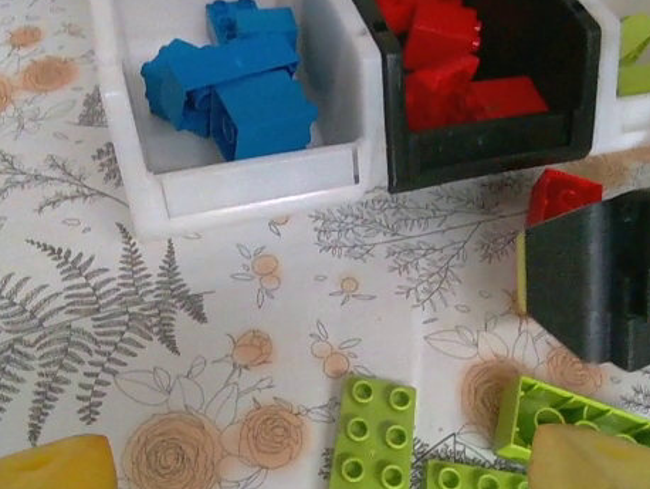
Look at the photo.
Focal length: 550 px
Prompt: To bring the lime brick at <373, 442> to the small blue plastic brick at <264, 115>, should the robot move it toward the left or the right side of the image?
Response: Left.

Prompt: To get the small blue plastic brick at <264, 115> to the lime brick at <373, 442>, which way does it have to go in the frame: down or up?
Response: Down.

